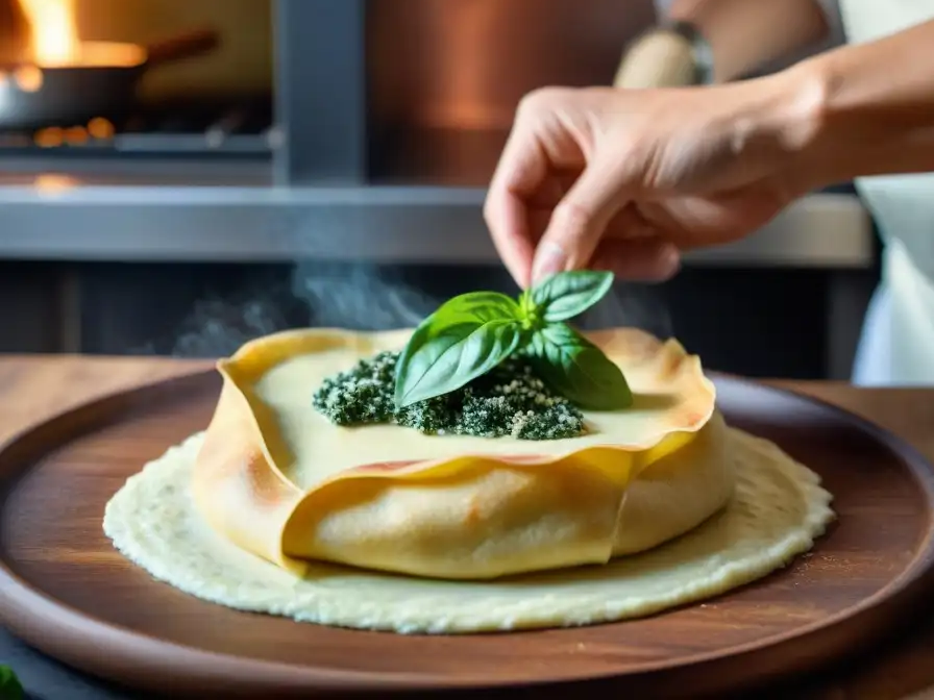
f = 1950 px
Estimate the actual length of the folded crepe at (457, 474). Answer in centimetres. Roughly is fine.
18 cm
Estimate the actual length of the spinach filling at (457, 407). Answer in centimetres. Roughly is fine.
9 cm
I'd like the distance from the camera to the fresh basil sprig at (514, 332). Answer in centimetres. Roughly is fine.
70 cm
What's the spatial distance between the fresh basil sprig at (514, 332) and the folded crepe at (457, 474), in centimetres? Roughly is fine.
8 cm
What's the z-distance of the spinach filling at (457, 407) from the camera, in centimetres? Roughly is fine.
69 cm
